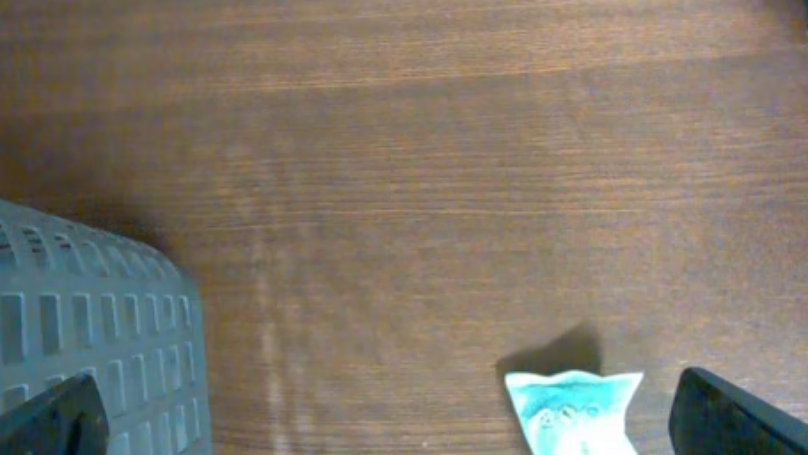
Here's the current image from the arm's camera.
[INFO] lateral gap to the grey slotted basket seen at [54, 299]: 15.6 centimetres left
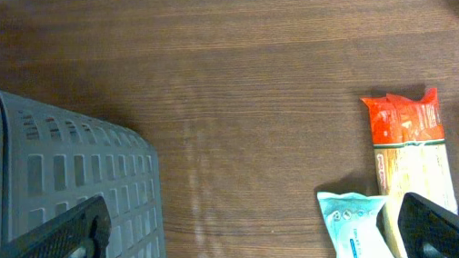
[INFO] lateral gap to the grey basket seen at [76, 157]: 15.7 centimetres left
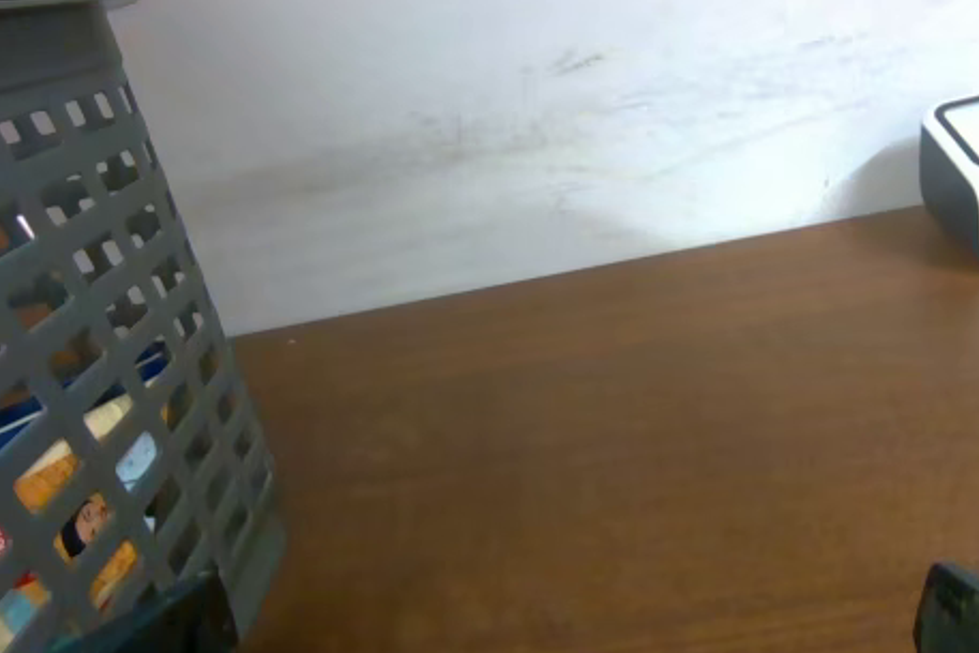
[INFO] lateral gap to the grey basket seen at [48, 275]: 17.6 centimetres left
